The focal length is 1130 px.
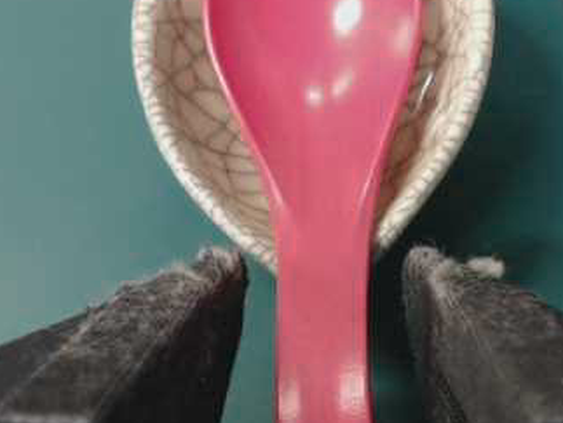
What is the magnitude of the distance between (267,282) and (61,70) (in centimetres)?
6.5

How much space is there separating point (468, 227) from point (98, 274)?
0.209ft

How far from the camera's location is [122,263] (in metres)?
0.197

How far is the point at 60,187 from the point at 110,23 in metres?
0.041

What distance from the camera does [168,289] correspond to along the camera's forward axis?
144mm

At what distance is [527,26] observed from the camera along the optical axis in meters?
0.218

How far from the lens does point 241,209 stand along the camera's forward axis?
18.6 centimetres

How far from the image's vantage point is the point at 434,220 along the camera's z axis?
19.5 cm

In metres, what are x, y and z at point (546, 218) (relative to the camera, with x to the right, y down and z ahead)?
(0.045, 0.001, 0.193)

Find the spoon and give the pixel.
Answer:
(319, 68)

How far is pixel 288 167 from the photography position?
0.609 feet

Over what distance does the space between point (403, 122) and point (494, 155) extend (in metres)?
0.020

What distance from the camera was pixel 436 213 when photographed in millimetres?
196

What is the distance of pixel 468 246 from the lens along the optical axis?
191 mm

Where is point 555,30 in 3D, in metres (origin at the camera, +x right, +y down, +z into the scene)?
(0.053, -0.035, 0.217)
